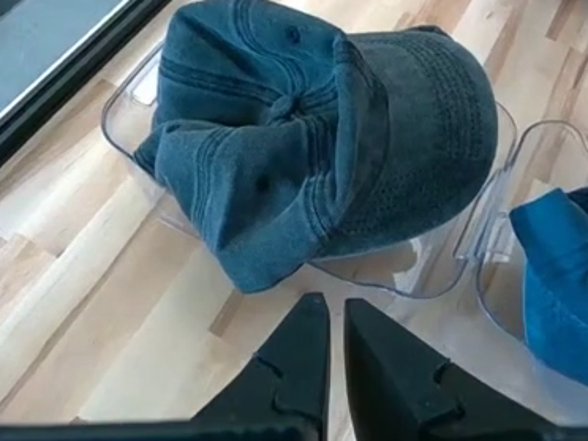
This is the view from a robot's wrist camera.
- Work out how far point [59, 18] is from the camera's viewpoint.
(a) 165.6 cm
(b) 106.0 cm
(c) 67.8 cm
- a
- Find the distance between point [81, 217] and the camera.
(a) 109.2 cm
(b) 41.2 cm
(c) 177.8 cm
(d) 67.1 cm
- b
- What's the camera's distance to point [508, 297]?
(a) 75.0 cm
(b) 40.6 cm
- b
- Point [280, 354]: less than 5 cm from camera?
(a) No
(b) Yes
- a
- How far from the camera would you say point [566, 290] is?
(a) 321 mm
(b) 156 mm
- a
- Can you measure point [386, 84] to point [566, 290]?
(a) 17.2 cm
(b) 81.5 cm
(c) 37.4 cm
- a
